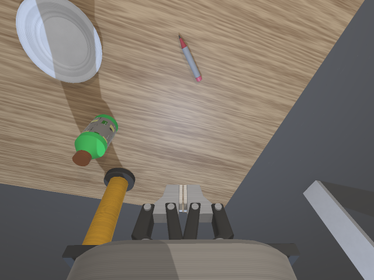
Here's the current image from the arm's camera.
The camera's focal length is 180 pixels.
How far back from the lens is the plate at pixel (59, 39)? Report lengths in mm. 341mm
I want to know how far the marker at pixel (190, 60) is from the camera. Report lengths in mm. 362mm
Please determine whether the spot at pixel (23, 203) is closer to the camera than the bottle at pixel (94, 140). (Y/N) N
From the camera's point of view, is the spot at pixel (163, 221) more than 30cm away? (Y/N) N
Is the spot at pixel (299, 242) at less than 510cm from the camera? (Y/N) Y
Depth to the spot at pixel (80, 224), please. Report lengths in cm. 184.4cm
